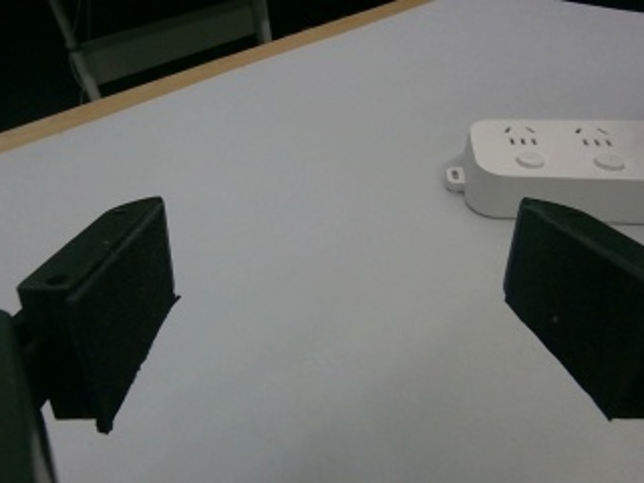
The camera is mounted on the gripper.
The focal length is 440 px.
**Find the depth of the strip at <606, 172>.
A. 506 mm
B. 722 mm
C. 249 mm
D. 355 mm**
C

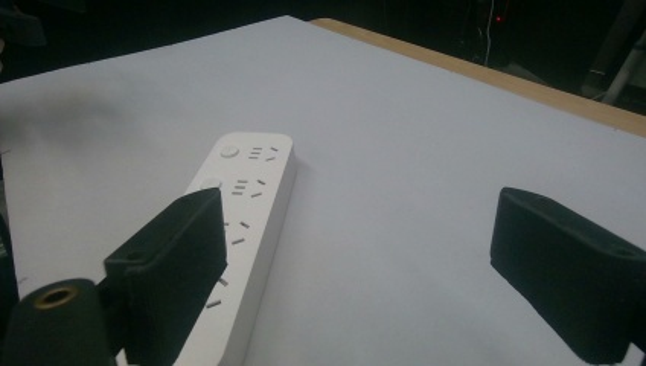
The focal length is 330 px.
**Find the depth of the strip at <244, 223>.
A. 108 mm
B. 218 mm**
B

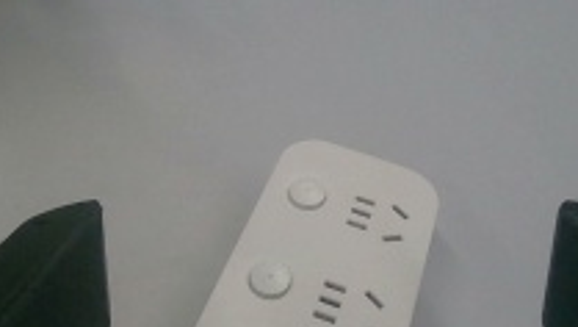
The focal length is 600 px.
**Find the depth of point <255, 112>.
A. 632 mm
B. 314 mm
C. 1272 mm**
B

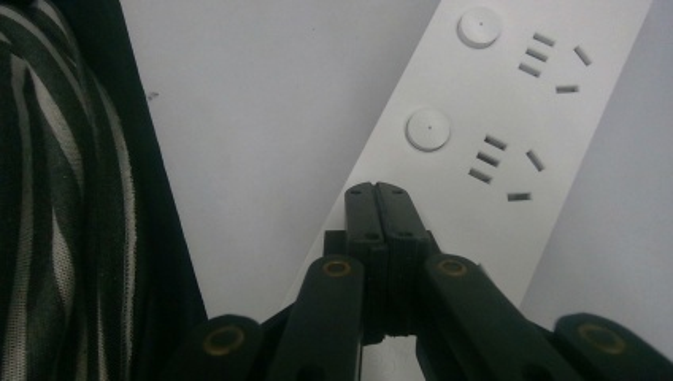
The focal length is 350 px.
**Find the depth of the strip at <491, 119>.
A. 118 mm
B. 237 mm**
A

